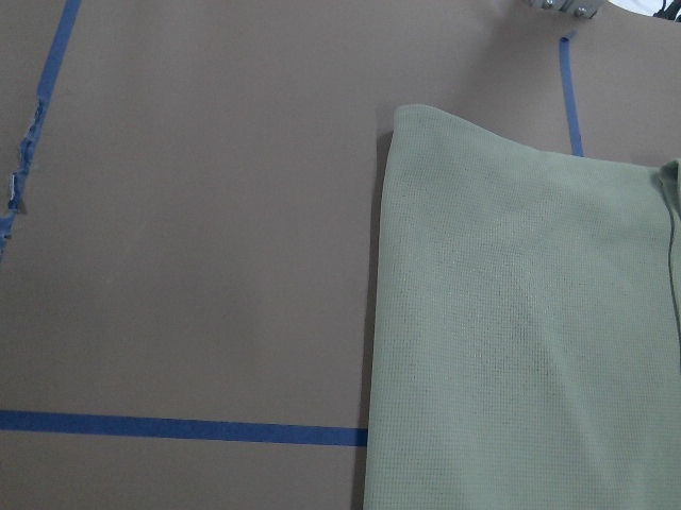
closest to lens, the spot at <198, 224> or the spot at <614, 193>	spot at <198, 224>
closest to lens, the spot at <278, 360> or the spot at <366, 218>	spot at <278, 360>
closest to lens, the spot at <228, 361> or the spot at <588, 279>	spot at <228, 361>
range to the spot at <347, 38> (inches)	15
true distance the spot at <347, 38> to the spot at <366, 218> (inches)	6
